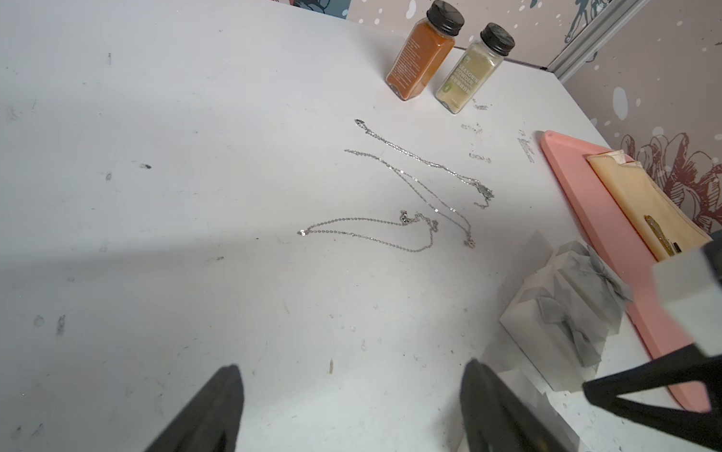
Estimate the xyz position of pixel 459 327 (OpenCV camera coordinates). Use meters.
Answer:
(0.086, 0.081, 0.294)

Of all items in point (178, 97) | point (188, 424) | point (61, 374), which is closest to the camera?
point (188, 424)

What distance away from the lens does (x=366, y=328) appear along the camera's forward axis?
0.255m

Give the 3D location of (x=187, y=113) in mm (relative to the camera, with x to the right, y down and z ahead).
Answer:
(-152, -93, 271)

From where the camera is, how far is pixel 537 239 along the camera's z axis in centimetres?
40.2

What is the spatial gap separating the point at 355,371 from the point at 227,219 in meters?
0.141

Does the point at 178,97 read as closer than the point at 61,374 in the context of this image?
No

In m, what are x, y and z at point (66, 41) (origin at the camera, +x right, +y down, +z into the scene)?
(-0.248, -0.146, 0.252)

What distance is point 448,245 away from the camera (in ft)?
1.092

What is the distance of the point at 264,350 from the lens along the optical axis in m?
0.217

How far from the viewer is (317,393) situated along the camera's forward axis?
0.220 m

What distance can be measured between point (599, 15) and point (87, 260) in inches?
36.82

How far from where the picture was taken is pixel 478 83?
1.357 ft

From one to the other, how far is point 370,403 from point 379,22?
51.9 cm

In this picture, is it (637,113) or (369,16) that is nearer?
(369,16)

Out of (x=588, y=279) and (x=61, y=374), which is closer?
(x=61, y=374)

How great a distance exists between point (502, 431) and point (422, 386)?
18.8 centimetres

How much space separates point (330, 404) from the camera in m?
0.220

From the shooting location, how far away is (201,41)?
0.316 m

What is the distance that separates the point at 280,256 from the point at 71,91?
0.202 meters

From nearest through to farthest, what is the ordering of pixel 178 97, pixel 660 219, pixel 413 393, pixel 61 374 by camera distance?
pixel 61 374
pixel 413 393
pixel 178 97
pixel 660 219

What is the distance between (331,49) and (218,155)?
0.229 m

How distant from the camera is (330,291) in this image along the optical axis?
0.254 metres
